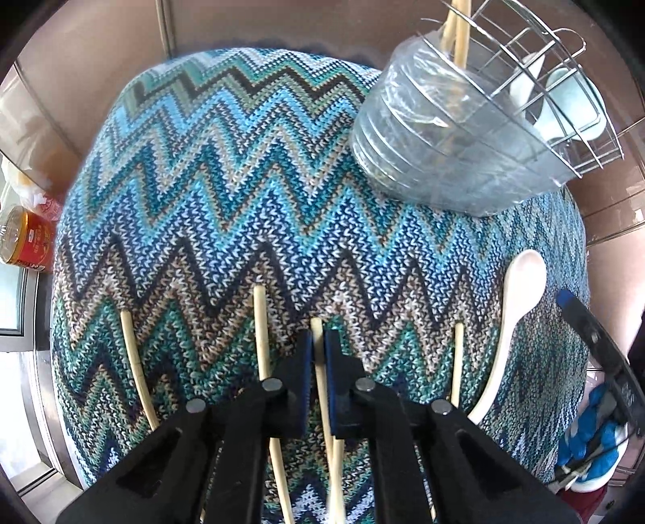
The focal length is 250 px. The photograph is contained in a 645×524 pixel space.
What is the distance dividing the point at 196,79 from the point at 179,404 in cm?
22.3

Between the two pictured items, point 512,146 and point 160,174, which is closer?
point 512,146

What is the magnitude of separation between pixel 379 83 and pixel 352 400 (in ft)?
0.461

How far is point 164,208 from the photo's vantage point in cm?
11.2

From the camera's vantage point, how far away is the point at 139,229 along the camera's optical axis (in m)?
0.105

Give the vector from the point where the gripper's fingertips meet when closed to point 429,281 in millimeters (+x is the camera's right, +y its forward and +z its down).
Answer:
(66, 7, -28)

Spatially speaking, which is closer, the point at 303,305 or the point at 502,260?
the point at 303,305

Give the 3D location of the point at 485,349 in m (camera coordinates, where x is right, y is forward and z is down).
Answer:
(0.117, 0.140, 0.055)

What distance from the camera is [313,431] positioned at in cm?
11.0

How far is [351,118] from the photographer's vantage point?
151 millimetres

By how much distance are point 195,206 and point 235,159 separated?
0.118 feet

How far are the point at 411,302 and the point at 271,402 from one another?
95 millimetres

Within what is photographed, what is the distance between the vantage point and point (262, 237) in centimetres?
12.2

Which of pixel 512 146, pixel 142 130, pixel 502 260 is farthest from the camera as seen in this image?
pixel 502 260

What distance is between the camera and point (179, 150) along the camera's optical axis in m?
0.119

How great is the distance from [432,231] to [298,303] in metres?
0.096

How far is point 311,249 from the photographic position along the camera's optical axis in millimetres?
126

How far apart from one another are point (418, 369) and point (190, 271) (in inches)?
5.31

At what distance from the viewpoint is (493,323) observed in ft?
0.477

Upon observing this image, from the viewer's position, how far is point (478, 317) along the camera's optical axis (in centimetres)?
14.2

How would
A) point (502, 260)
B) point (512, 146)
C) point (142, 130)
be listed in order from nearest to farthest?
point (512, 146) < point (142, 130) < point (502, 260)

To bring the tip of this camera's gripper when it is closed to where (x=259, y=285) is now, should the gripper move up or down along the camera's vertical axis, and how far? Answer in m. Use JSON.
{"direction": "up", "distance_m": 0.028}

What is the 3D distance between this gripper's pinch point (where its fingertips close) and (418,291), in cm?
6.2

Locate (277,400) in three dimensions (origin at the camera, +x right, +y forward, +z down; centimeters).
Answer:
(-1.4, 7.1, 4.2)

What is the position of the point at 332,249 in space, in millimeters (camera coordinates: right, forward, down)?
(7, 129, -11)

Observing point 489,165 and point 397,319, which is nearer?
point 489,165

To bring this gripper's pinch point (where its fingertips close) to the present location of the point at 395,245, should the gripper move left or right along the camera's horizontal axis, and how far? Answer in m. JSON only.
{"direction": "right", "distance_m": 0.044}
